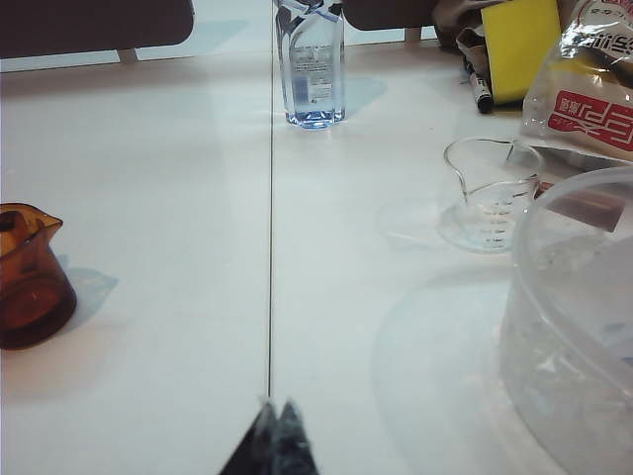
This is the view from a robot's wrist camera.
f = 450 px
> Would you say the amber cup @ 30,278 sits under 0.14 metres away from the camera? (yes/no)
no
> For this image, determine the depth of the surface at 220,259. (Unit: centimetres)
Looks like 30.0 centimetres.
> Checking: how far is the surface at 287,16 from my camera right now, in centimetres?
39.0 centimetres.
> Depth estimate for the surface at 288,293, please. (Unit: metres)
Around 0.272 metres.
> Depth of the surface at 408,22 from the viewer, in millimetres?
626 millimetres.
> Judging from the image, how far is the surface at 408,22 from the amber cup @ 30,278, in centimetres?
Somewhere around 57.2 centimetres.
